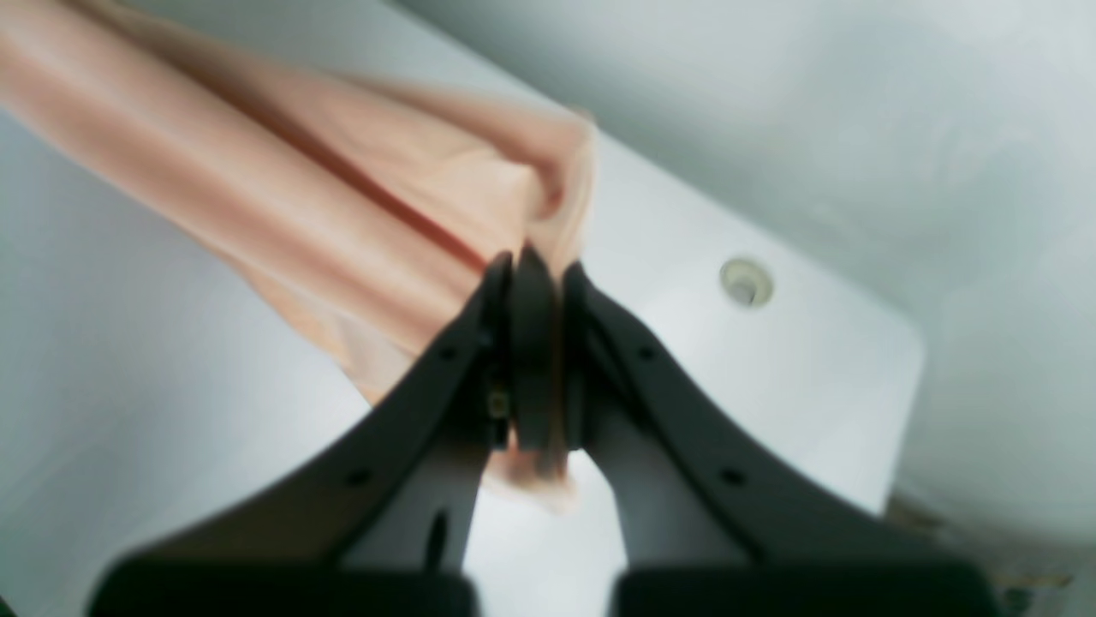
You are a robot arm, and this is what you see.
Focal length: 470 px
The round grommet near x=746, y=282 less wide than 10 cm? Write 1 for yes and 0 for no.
1
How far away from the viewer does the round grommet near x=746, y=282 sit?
From the lens, the round grommet near x=746, y=282 is about 55.9 cm away.
